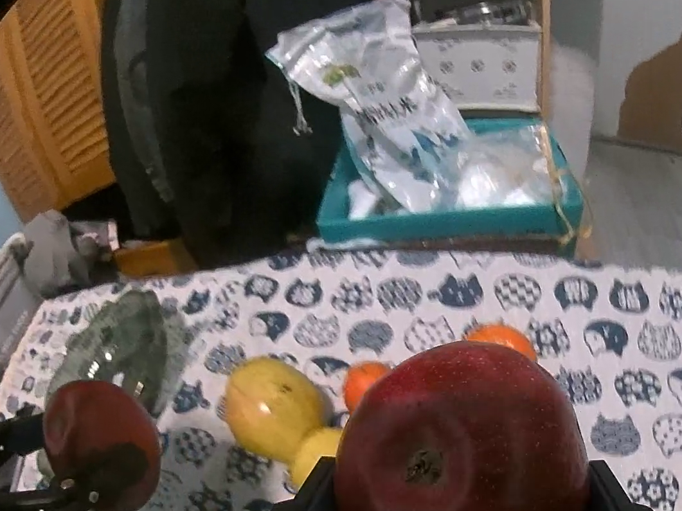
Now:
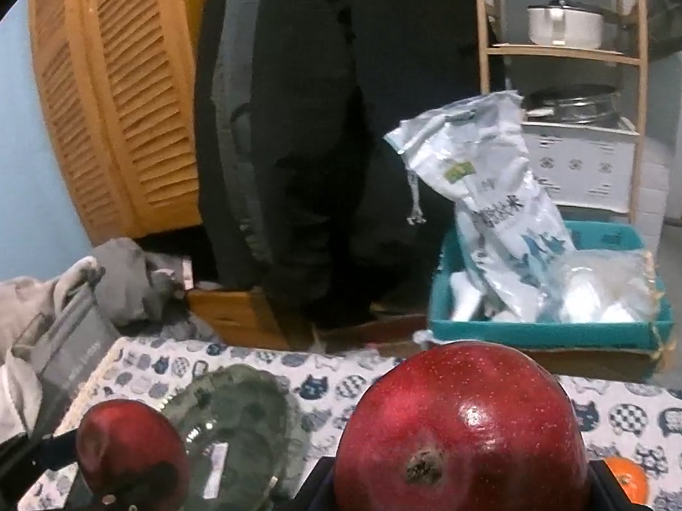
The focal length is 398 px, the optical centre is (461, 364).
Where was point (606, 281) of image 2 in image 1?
[504, 167]
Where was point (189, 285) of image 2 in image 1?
[115, 245]
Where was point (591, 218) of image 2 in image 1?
[496, 117]
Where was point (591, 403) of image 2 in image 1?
[473, 277]
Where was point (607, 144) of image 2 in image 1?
[509, 42]
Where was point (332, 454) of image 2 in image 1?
[200, 357]
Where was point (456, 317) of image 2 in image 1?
[348, 220]
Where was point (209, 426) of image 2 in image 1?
[108, 357]
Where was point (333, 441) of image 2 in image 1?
[202, 344]
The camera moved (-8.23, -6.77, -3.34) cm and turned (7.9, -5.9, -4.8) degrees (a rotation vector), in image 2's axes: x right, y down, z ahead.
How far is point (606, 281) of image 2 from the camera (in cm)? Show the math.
In image 1: (504, 167)
Lens distortion: too large to triangulate
Depth by eye ~ 53.5 cm
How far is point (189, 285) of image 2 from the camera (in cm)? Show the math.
In image 1: (115, 245)
Lens distortion: too large to triangulate
Depth by eye ~ 92.0 cm
